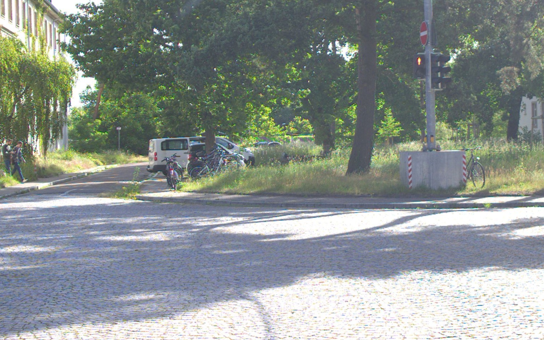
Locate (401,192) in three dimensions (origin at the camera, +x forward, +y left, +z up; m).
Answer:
(29.65, -3.15, -0.54)

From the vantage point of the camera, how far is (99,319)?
33.1ft

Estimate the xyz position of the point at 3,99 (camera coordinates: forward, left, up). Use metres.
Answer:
(61.52, 13.63, 3.54)

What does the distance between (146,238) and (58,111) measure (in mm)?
42873

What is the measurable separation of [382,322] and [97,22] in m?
40.6

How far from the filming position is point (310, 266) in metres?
14.5

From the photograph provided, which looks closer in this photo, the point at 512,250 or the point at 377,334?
the point at 377,334

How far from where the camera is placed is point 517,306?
35.6ft

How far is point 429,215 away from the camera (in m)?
22.9

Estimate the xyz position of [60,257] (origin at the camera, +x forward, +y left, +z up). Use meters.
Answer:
(16.24, 2.84, -1.16)

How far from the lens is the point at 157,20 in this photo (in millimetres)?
46663

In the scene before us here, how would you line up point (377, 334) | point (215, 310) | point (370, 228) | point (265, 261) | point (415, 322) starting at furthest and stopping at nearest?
point (370, 228), point (265, 261), point (215, 310), point (415, 322), point (377, 334)

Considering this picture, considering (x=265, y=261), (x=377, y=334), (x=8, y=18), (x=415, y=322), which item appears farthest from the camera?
(x=8, y=18)

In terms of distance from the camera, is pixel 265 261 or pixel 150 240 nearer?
pixel 265 261

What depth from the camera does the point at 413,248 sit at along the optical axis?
1655cm

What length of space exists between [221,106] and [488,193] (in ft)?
70.5

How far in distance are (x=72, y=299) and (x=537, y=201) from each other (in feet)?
56.1

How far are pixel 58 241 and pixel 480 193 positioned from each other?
13.0m

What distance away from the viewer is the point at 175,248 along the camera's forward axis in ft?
55.6

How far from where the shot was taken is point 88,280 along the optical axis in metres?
13.2

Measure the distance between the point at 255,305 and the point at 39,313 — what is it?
191cm

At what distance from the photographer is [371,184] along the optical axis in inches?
1208
